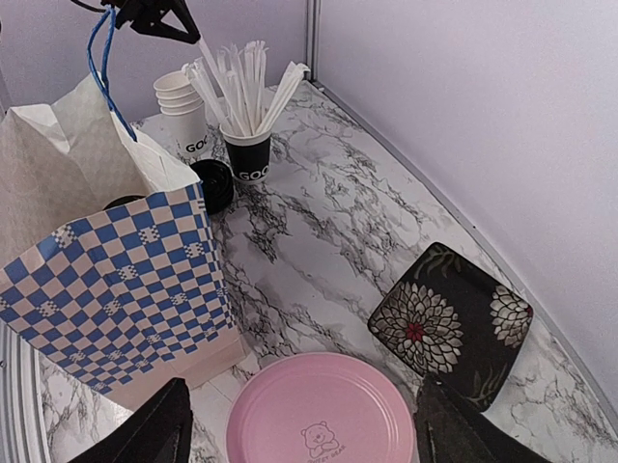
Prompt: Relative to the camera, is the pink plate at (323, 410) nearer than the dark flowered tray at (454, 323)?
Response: Yes.

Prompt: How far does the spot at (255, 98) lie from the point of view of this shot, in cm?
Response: ~49.9 cm.

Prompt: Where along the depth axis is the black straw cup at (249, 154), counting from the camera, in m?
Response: ~0.523 m.

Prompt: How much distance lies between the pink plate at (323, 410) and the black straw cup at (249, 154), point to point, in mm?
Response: ~389 mm.

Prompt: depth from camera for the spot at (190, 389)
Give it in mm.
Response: ~344 mm.

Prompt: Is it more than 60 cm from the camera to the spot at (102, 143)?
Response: No.

